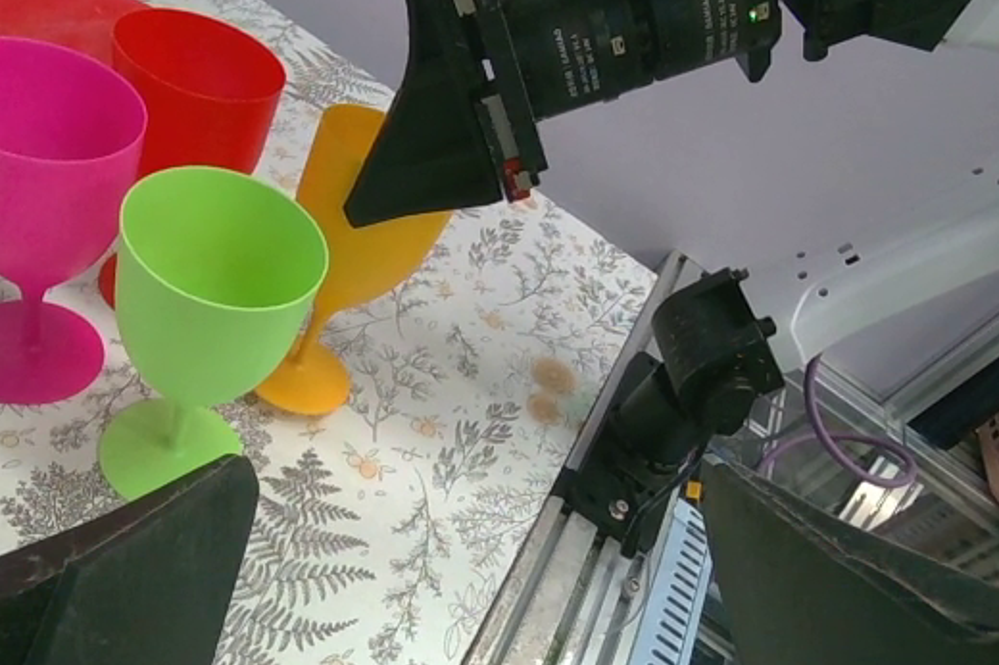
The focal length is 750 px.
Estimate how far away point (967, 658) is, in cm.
6.8
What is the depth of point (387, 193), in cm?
35.6
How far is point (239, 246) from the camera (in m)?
0.349
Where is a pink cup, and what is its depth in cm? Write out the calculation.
Position in the image: (33, 127)
Endpoints: (24, 39), (67, 396)
Span in the image = sqrt((67 - 24)**2 + (396 - 39)**2) = 360 px
Physical span ~ 18.2 cm
Distance from the camera = focal length * physical span / span in the image = 750 * 18.2 / 360 = 37.9 cm
